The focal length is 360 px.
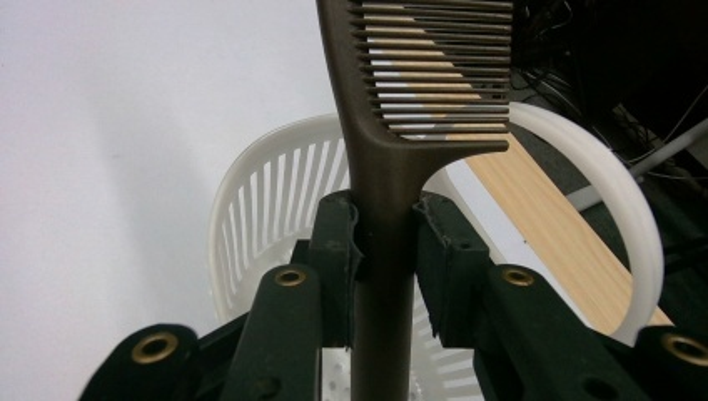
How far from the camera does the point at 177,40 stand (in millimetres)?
272

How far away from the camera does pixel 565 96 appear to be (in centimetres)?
145.0

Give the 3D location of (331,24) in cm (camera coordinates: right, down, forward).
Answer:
(-0.5, -4.2, 8.8)

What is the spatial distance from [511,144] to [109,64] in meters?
0.327

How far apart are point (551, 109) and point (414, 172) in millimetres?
1640

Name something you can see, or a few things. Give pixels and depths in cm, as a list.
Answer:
- comb (393,126): 9.0 cm

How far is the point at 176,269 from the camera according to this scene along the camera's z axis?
0.186 metres

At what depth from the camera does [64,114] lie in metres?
0.215

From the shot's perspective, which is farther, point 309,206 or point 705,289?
point 705,289

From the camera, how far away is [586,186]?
4.198ft

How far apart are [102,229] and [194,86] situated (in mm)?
118

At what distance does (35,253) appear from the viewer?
0.173m

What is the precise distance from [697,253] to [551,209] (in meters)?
0.784

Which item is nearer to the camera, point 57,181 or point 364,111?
point 364,111

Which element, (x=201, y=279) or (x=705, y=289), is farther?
(x=705, y=289)

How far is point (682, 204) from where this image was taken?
135.9cm

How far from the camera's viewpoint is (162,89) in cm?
24.5

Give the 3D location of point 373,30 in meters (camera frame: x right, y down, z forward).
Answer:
(0.005, -0.041, 0.087)
